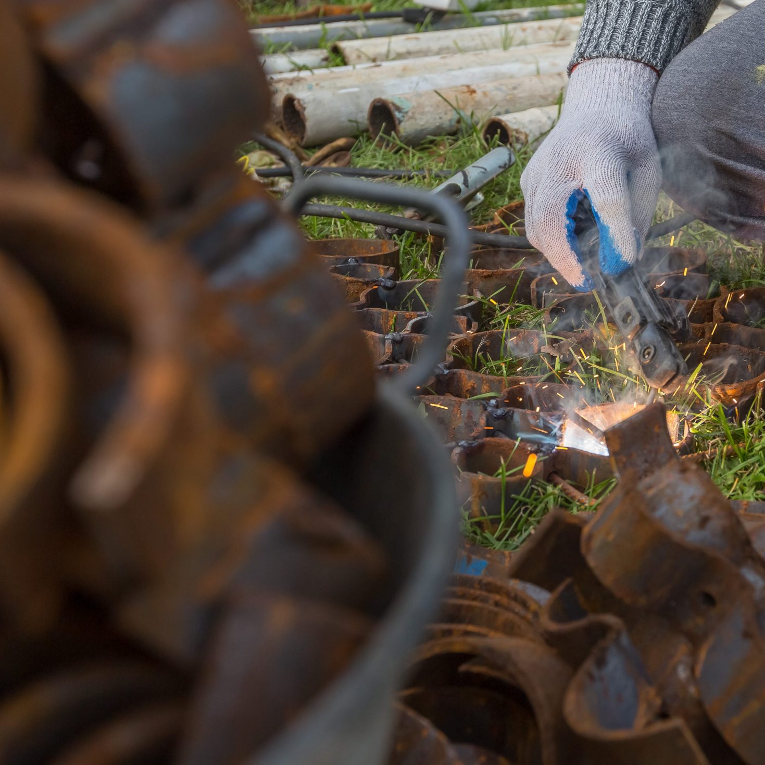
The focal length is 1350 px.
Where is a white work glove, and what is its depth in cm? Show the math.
Pixel: (597, 168)
Edges: (573, 285), (621, 59)
Size in pixels = √((621 - 573)² + (285 - 59)²) = 231 px
True size ≈ 14.0 cm
Depth = focal length · true size / size in pixels = 1350 · 14.0 / 231 = 81.8 cm
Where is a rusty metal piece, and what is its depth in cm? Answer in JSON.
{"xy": [159, 62], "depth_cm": 41.8}
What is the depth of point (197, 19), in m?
0.42
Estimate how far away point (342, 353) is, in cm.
44.0
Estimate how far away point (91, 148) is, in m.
0.44
